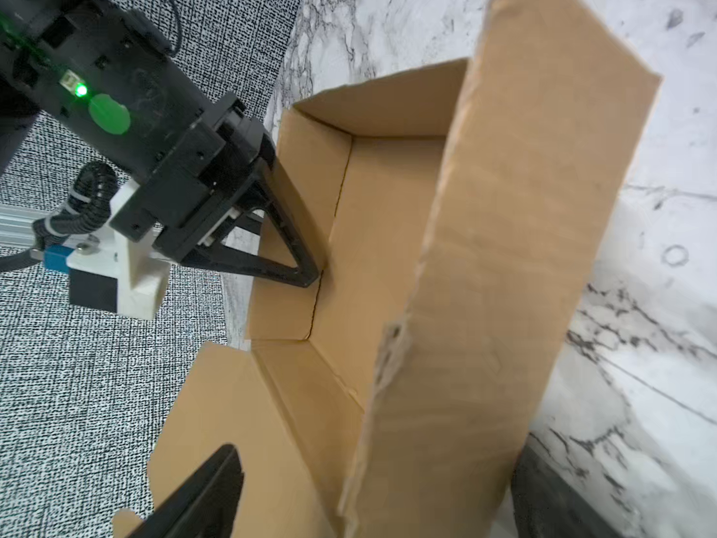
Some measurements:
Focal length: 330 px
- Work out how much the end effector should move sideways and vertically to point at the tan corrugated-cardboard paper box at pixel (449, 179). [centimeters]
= right: 1.4 / up: 7.6
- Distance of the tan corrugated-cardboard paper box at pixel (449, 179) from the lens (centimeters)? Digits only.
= 5.8
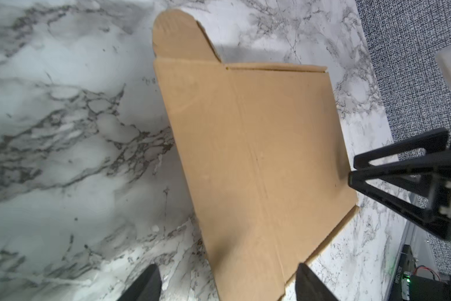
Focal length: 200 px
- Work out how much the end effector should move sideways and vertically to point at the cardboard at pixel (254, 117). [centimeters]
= right: 2.0 / up: 5.3
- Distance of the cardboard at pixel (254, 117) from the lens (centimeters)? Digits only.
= 13.3
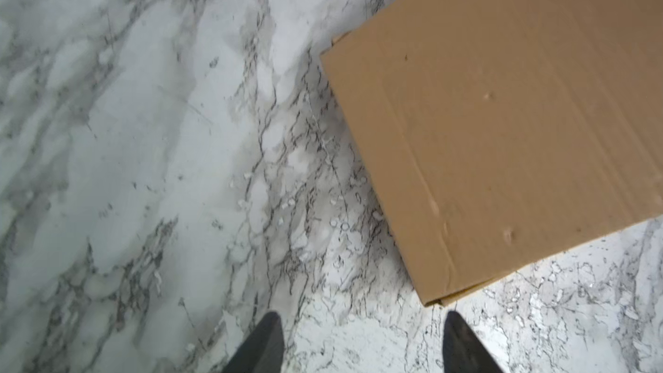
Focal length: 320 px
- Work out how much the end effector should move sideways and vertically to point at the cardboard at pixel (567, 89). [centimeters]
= right: 9.0 / up: 4.8
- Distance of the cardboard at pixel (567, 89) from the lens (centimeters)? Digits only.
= 13.5
